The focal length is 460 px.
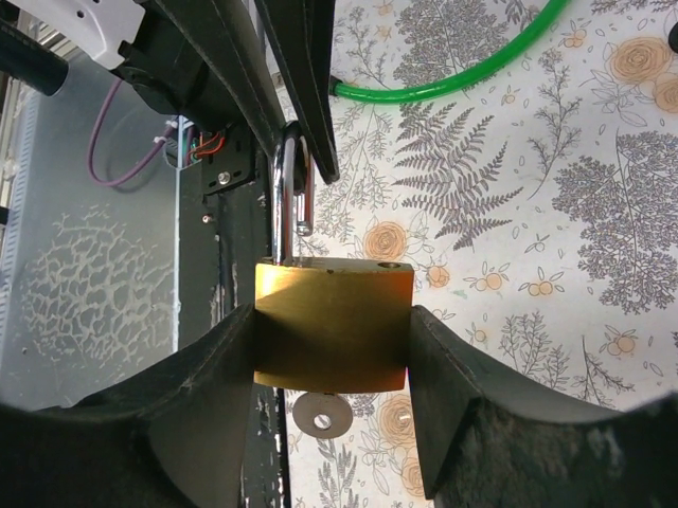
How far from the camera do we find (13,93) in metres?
0.847

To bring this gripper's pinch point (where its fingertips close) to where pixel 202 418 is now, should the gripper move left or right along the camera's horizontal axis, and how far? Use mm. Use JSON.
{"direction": "left", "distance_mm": 22}

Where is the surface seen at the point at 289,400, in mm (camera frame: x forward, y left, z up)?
(405, 44, -130)

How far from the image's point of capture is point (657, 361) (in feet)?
0.950

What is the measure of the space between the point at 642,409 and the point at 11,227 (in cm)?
87.5

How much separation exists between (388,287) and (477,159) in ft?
0.927

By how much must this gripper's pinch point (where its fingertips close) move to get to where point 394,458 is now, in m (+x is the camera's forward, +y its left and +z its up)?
(0.200, -0.045, -0.137)

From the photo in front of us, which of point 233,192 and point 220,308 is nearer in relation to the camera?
point 220,308

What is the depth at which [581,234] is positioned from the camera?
331 mm

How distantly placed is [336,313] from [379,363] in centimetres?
2.1

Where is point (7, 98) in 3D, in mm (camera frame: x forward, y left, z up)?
(856, 627, 294)

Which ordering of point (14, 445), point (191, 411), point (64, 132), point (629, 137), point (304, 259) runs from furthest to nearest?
point (64, 132)
point (629, 137)
point (304, 259)
point (191, 411)
point (14, 445)

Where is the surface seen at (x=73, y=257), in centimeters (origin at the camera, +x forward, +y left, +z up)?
(61.2, 35.9, -0.5)

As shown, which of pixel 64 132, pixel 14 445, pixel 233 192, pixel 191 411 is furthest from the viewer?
pixel 64 132

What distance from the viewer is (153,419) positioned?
61 mm

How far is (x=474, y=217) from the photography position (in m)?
0.371

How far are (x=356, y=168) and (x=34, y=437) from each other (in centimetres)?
41.1

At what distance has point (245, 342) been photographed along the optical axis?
12.3cm

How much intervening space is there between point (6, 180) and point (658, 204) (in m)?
0.909

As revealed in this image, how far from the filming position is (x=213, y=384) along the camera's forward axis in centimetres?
9.1

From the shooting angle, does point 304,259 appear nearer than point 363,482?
Yes

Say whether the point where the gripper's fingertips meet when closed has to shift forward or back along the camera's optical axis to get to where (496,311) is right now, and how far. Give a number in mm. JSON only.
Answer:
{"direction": "forward", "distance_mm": 195}

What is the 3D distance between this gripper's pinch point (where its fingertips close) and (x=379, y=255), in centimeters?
25.6

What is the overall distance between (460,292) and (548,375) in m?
0.086

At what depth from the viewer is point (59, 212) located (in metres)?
0.661

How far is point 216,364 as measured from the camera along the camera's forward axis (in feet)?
0.312

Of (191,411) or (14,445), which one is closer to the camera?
(14,445)
